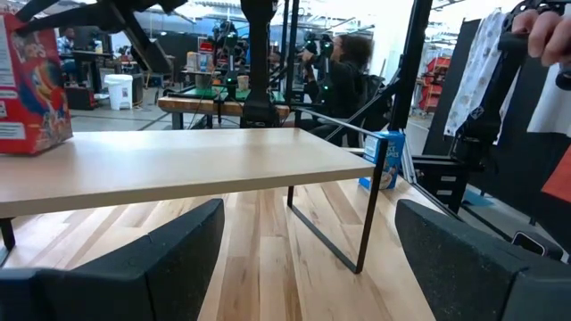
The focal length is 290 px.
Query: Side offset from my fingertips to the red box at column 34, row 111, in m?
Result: 0.256 meters left.
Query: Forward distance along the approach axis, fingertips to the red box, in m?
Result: 0.179 meters.
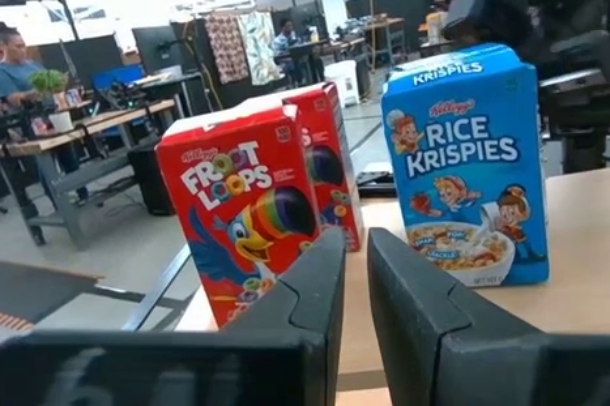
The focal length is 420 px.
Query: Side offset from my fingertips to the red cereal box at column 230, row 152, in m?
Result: 0.056 meters left.
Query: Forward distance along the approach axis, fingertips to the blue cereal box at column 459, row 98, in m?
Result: 0.114 meters.
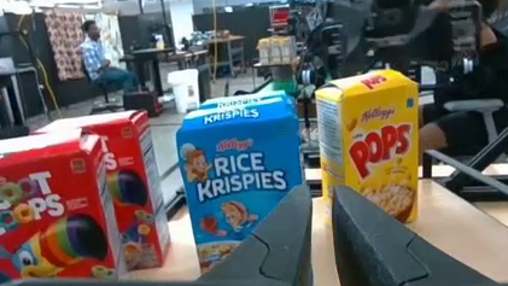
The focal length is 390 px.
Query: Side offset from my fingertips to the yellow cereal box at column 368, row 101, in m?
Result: 0.049 meters right.
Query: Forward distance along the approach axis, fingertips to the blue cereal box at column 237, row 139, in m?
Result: 0.123 meters.
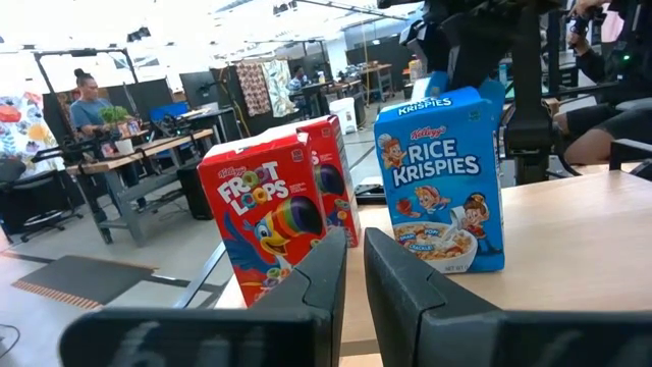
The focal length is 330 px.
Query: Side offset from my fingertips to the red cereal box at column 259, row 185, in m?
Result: 0.056 meters left.
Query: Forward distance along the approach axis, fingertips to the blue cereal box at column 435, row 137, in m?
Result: 0.114 meters.
